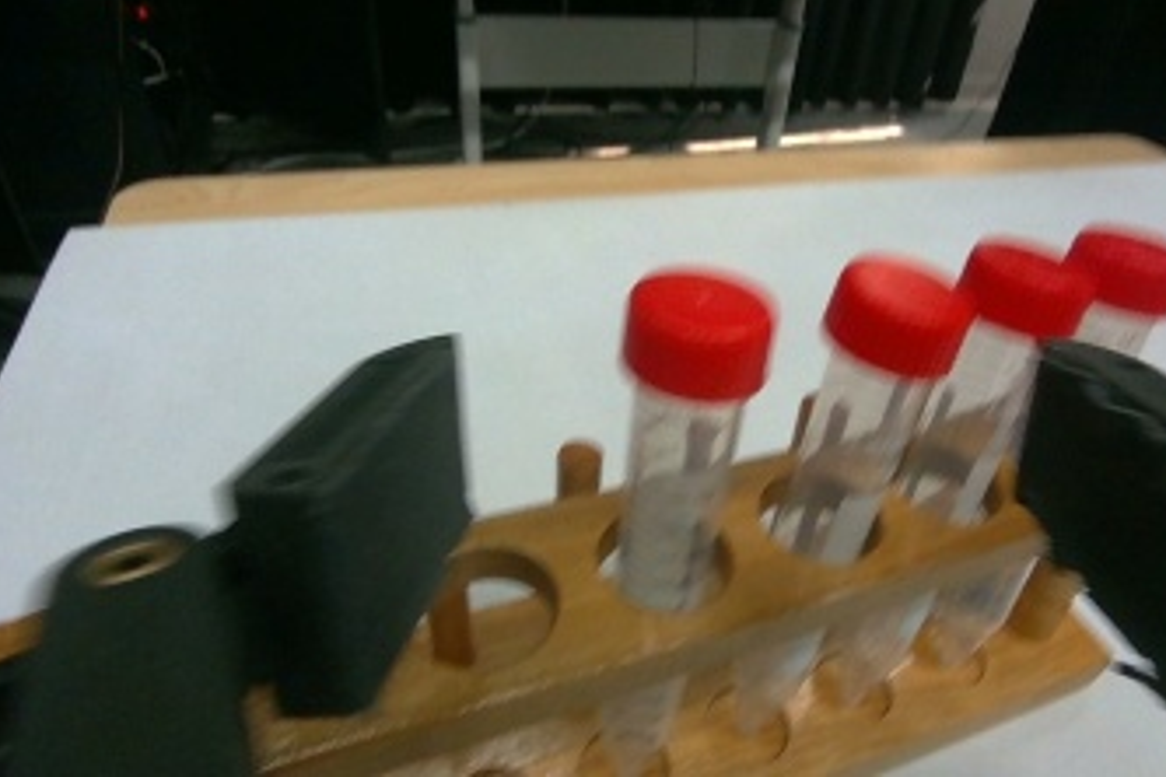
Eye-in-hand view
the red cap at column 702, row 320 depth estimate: 4in
